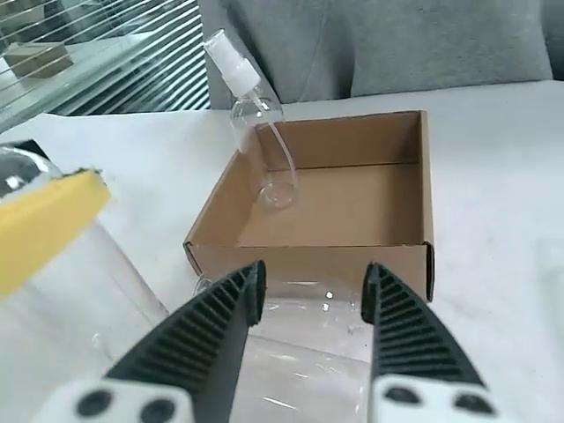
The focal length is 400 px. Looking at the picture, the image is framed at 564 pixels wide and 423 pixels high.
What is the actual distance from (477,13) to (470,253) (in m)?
0.274

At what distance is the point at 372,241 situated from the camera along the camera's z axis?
0.333 m

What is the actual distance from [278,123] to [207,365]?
0.267m

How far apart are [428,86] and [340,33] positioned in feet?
0.414

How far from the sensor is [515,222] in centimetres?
29.8

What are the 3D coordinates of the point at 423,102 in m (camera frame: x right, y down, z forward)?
(0.160, -0.131, 0.477)

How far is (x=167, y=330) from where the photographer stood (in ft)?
0.317

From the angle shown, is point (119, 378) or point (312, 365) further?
point (312, 365)

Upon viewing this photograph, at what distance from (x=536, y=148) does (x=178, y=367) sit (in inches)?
15.28

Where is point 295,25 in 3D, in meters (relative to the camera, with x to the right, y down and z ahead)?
(0.007, -0.223, 0.479)

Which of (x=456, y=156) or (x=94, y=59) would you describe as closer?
(x=456, y=156)

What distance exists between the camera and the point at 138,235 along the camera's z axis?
1.326ft

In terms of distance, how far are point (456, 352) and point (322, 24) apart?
45.6 cm

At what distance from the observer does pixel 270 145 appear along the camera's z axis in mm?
350

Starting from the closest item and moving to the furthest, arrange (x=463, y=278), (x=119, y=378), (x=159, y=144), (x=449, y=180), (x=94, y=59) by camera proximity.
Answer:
1. (x=119, y=378)
2. (x=463, y=278)
3. (x=449, y=180)
4. (x=159, y=144)
5. (x=94, y=59)

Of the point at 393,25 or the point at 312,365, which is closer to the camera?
the point at 312,365

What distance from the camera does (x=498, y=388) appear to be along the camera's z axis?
0.696 feet

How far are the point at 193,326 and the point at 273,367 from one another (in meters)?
0.161

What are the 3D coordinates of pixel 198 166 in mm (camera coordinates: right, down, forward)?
(-114, -56, 497)

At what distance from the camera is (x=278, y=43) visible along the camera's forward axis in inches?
19.82

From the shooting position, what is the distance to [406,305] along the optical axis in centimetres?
10.7

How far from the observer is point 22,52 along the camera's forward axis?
33.38 inches

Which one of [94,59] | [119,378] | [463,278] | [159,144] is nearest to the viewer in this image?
[119,378]
